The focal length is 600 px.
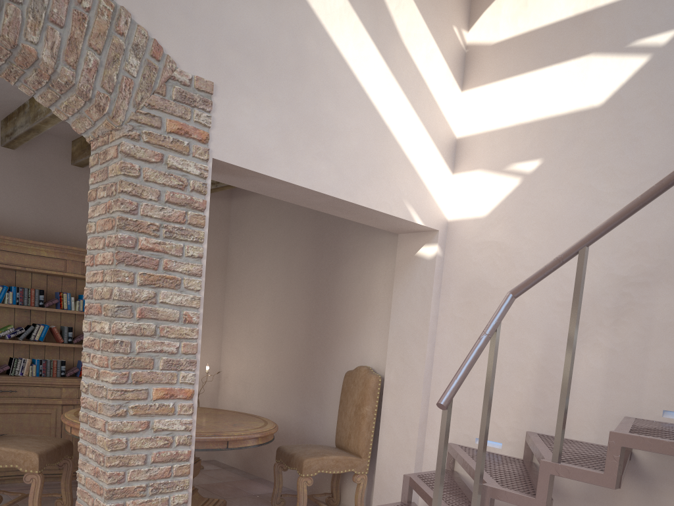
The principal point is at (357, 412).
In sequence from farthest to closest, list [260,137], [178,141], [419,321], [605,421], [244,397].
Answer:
[244,397], [419,321], [605,421], [260,137], [178,141]

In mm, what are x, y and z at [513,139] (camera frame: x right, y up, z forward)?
(1006, 1763, 3853)

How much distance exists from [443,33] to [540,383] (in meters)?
2.39

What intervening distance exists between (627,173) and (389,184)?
1.39m

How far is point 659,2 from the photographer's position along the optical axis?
126 inches

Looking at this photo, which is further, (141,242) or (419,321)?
(419,321)

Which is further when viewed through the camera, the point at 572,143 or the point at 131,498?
the point at 572,143

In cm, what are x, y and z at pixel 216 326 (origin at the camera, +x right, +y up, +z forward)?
(-150, 91, 634)

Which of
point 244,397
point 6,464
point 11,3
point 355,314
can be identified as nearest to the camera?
point 11,3

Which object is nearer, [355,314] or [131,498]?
[131,498]

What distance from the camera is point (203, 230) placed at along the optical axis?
295cm

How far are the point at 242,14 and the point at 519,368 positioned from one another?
2.49 m

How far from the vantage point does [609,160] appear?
11.2 ft

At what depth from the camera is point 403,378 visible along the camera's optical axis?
4437 millimetres

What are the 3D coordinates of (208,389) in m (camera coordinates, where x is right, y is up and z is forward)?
(-1.59, 0.24, 6.38)

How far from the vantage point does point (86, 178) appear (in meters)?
5.25

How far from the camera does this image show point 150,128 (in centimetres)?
270

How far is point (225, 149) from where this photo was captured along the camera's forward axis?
298cm

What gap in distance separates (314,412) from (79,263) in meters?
2.33

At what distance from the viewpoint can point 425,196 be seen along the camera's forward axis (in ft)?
13.2

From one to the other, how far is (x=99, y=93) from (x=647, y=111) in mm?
2789

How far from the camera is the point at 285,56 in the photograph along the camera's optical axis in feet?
10.3

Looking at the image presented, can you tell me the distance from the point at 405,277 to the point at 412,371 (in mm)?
705
